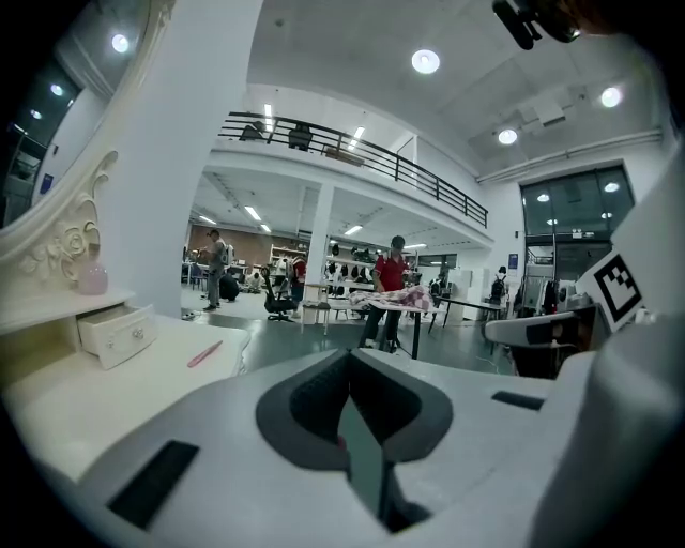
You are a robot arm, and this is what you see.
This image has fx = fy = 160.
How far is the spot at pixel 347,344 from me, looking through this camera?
About 1.957 m.
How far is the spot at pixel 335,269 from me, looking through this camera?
About 3.197 m.
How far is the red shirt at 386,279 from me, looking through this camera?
About 2.041 m.
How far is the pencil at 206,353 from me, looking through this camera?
About 0.254 m.
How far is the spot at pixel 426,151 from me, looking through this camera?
About 3.485 m.
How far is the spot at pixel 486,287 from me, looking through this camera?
About 4.002 m.
